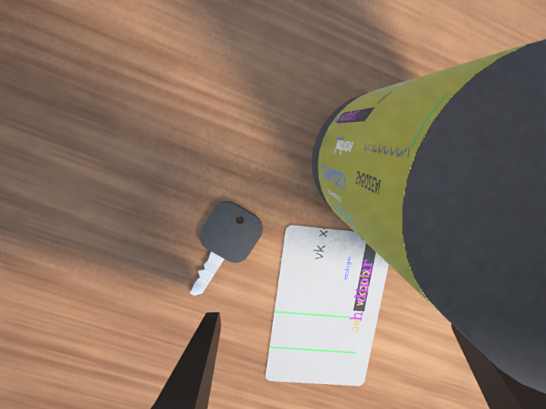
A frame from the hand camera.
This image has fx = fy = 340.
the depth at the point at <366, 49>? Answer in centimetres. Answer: Approximately 15.0 centimeters
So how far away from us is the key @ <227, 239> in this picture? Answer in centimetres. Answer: Approximately 16.1 centimeters
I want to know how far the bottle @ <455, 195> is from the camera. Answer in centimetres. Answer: Approximately 5.0 centimeters
